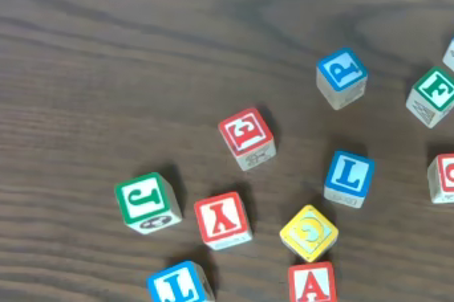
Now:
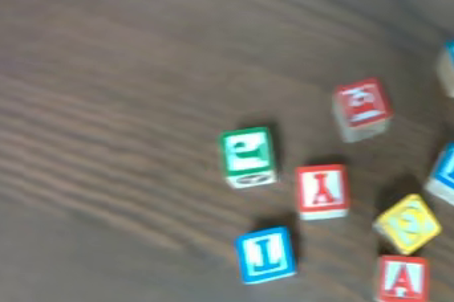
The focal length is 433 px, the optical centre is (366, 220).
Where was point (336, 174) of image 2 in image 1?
[231, 201]
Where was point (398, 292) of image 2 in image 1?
[310, 298]
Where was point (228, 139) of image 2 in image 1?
[123, 190]
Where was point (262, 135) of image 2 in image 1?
[154, 180]
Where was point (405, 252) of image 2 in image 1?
[310, 260]
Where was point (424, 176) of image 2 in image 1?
[321, 187]
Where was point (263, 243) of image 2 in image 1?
[173, 278]
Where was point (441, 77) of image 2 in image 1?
[322, 93]
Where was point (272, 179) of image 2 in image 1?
[176, 218]
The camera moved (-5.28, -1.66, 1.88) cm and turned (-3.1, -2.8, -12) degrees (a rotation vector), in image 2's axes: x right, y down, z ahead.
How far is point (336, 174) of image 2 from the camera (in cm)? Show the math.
Match in image 1: (231, 201)
Lens distortion: small
Corrected for the turn = (231, 201) rotated by (3.1, 2.8, 12) degrees = (262, 153)
Disparity in x = 262 − 336 = -74 px
Pixels from centre = 262 − 366 = -104 px
Depth = (focal length × move right − pixels from centre × move ahead) ÷ disparity = (433 × (-5.28) − (-104) × 1.88) ÷ (-74) = (-2286.24 − (-195.52)) ÷ (-74) = -2090.72 ÷ (-74) = 28.3 cm
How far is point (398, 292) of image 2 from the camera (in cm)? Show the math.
Match in image 1: (310, 298)
Lens distortion: small
Corrected for the turn = (310, 298) rotated by (3.1, 2.8, 12) degrees = (319, 263)
Disparity in x = 319 − 398 = -79 px
Pixels from centre = 319 − 366 = -47 px
Depth = (focal length × move right − pixels from centre × move ahead) ÷ disparity = (433 × (-5.28) − (-47) × 1.88) ÷ (-79) = (-2286.24 − (-88.36)) ÷ (-79) = -2197.88 ÷ (-79) = 27.8 cm
